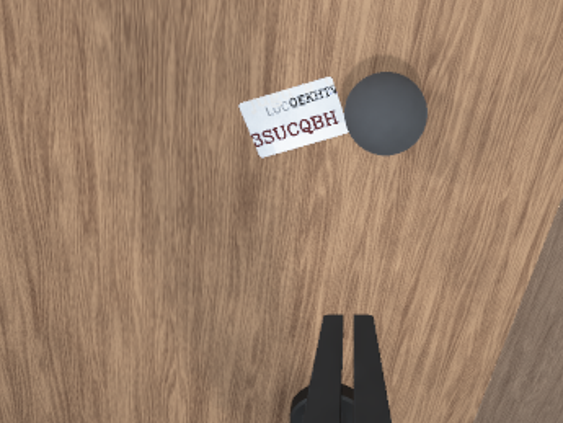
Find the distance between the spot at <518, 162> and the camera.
It's roughly 45.3 centimeters from the lens.
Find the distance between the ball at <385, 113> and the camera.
It's roughly 37.7 centimeters from the lens.
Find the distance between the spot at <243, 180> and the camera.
It's roughly 49.2 centimeters from the lens.
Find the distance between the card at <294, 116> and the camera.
It's roughly 45.5 centimeters from the lens.
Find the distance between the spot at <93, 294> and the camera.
It's roughly 57.6 centimeters from the lens.
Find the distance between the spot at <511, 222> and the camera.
It's roughly 48.5 centimeters from the lens.
